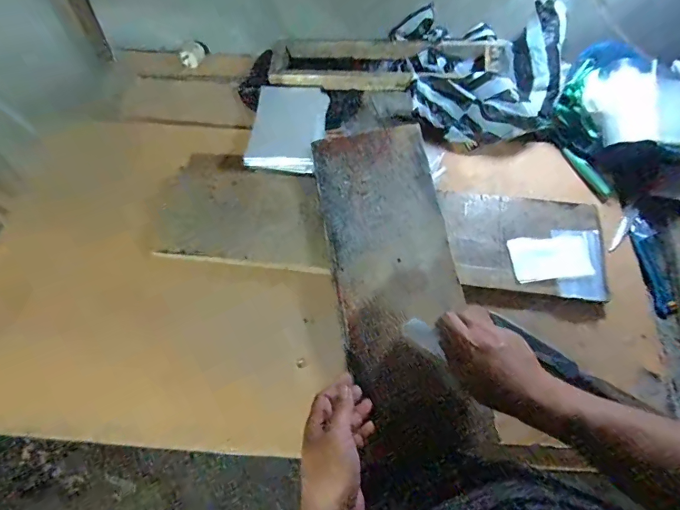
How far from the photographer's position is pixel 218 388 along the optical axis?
0.631 metres

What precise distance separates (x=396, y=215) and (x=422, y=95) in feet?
0.784

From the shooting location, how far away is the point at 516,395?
1.378 ft

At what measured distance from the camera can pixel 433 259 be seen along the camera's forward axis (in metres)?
0.584

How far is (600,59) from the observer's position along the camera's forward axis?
66.8 centimetres

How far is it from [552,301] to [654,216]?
0.243 metres

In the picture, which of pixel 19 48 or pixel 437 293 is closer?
pixel 437 293

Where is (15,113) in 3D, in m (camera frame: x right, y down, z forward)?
(-0.802, -0.351, 0.984)

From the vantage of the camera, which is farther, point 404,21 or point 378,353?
point 404,21

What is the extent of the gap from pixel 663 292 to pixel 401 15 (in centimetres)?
64.4

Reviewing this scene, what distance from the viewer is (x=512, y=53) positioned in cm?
70.0

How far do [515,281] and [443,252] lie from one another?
4.68 inches

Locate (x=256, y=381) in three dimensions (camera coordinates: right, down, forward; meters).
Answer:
(-0.136, 0.205, 0.649)

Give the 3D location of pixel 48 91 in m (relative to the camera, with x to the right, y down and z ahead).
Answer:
(-0.717, -0.401, 0.980)

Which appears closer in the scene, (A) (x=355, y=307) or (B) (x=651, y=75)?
(A) (x=355, y=307)

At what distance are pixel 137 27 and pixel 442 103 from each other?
0.604 meters

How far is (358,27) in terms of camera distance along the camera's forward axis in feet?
2.482

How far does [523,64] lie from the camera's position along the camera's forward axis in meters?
0.692

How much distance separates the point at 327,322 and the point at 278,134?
0.326 metres

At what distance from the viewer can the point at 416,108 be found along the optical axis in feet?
2.275

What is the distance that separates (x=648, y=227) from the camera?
2.113 feet

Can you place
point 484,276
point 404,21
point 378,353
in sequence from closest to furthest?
point 378,353, point 484,276, point 404,21

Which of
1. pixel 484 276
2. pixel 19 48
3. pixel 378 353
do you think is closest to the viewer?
pixel 378 353
